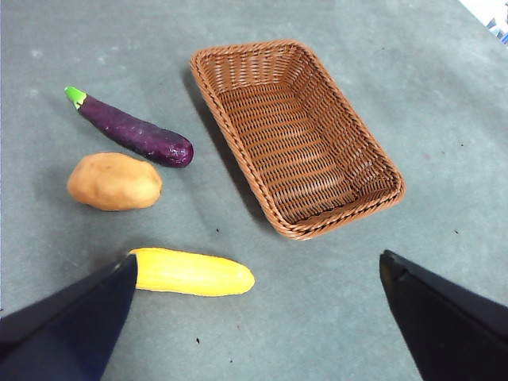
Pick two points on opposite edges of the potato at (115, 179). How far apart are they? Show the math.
Actual size ≈ 6.0 cm
Edge pixels: (106, 209), (124, 155)
Apparent size = √((124 - 106)² + (209 - 155)²) = 57 px
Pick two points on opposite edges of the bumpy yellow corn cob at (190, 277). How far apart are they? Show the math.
Actual size ≈ 3.9 cm
Edge pixels: (189, 293), (193, 253)
Apparent size = √((193 - 189)² + (293 - 253)²) = 40 px
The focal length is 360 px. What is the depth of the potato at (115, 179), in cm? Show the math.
Distance from the camera = focal length · actual size / apparent size = 360 · 6.0 / 57 = 37.9 cm
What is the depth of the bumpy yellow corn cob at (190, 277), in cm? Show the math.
Distance from the camera = focal length · actual size / apparent size = 360 · 3.9 / 40 = 35.1 cm
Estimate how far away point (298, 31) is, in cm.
67.6
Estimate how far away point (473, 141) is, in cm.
63.8
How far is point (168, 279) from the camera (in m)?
0.35
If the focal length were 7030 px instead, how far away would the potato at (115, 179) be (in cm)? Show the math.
Distance from the camera = focal length · actual size / apparent size = 7030 · 6.0 / 57 = 740.0 cm
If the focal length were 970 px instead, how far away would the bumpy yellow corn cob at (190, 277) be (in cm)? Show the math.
Distance from the camera = focal length · actual size / apparent size = 970 · 3.9 / 40 = 94.6 cm
